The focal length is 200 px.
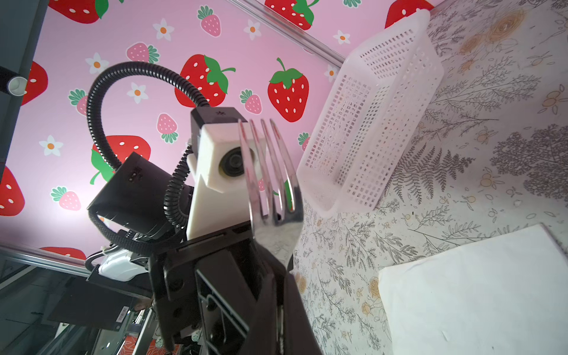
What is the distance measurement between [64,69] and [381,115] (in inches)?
36.06

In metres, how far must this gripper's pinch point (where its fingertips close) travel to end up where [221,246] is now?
0.051

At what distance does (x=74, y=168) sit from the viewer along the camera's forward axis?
0.662 meters

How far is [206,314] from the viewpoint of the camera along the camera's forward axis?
0.387 ft

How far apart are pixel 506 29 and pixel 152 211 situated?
1.629ft

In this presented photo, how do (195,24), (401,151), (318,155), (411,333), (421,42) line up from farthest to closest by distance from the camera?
(195,24) > (318,155) > (401,151) > (421,42) > (411,333)

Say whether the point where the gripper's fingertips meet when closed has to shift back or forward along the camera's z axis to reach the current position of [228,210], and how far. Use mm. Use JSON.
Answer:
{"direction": "forward", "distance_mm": 45}

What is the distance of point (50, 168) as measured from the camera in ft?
2.125

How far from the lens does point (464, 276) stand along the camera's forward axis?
23.1cm

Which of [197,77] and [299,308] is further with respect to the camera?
[197,77]

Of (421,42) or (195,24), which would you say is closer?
(421,42)

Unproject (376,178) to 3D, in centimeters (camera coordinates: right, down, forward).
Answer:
(17.3, 1.0, 35.9)

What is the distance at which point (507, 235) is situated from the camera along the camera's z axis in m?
0.210

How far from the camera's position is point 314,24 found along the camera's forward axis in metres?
0.677

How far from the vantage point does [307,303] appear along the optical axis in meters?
0.493

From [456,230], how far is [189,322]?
312mm

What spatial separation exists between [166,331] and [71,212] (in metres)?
0.848

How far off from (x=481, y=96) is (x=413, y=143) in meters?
0.106

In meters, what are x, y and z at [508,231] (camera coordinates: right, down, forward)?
(0.242, 0.058, 0.211)

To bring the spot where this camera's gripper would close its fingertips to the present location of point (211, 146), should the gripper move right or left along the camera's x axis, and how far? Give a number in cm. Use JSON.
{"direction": "left", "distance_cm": 3.3}

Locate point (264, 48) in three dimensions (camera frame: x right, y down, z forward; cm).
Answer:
(-6.1, -43.4, 73.8)

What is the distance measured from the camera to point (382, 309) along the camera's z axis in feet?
1.017

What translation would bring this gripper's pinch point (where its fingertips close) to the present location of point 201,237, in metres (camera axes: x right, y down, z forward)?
(-0.055, -0.008, 0.045)

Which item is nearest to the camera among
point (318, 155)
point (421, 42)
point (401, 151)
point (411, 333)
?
point (411, 333)

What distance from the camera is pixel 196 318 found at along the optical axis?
0.445 ft

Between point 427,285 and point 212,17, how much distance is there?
0.885 meters

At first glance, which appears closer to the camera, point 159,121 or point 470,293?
point 470,293
